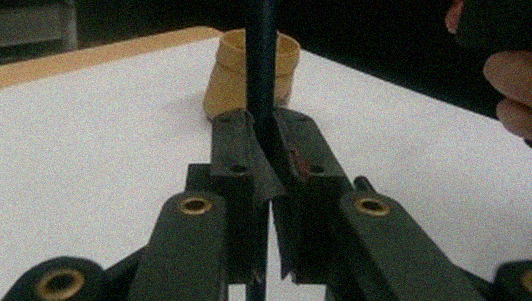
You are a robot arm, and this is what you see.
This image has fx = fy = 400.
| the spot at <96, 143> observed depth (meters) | 0.319 |
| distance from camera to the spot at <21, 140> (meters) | 0.303 |
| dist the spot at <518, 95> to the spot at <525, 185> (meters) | 0.200 |
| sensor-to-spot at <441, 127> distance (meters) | 0.455 |
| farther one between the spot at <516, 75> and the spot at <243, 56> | spot at <243, 56> |
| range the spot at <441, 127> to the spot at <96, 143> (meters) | 0.355 |
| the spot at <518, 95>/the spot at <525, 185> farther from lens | spot at <525, 185> |
